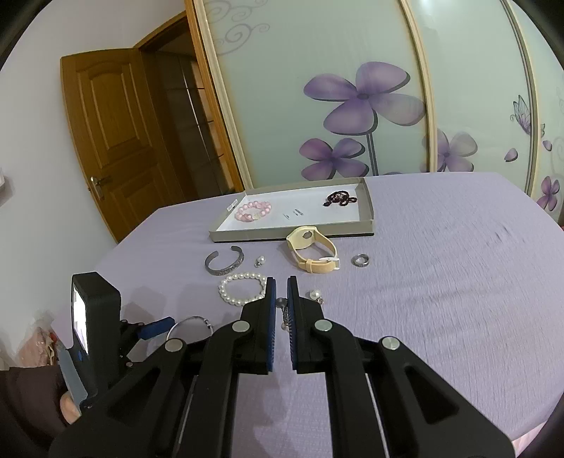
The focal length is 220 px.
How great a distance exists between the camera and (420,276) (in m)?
0.228

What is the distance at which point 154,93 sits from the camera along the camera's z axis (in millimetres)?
1435

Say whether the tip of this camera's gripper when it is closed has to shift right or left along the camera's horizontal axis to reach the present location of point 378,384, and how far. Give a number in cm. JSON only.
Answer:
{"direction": "right", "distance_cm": 3.1}

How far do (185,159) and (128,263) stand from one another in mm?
1855

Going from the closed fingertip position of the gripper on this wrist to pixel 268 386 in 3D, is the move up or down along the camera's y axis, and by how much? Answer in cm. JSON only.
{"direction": "down", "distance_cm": 11.2}

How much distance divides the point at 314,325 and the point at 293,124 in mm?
843

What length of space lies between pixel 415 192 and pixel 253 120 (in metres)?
0.680

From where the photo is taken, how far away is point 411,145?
72.1 cm

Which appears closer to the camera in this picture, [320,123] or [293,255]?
[293,255]

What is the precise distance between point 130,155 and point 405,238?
5.658ft

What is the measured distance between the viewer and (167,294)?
311 millimetres

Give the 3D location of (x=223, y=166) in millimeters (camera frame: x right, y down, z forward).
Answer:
(-804, -856, 2843)

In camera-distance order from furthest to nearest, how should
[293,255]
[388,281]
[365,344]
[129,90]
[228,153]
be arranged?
[129,90], [228,153], [293,255], [388,281], [365,344]

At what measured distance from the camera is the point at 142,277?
1.201 ft

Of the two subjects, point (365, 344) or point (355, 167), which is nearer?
point (365, 344)

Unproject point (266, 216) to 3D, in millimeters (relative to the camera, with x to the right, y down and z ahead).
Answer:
(-31, -26, 453)

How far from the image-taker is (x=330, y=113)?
73.6 centimetres

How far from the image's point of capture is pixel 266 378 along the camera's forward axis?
0.174 meters

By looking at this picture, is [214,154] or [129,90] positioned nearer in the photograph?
[129,90]

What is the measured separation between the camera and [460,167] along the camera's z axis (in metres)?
0.723

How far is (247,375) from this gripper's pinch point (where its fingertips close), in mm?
126

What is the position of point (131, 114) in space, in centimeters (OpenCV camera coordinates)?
(-116.7, -89.0, 121.1)

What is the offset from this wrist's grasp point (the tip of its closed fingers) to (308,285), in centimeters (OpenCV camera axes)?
(3.3, 3.6, 13.9)

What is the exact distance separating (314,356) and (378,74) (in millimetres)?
891

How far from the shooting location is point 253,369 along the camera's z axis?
6.5 centimetres

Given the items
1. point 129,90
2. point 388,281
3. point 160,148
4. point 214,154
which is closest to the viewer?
point 388,281

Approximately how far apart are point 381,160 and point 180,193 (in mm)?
1716
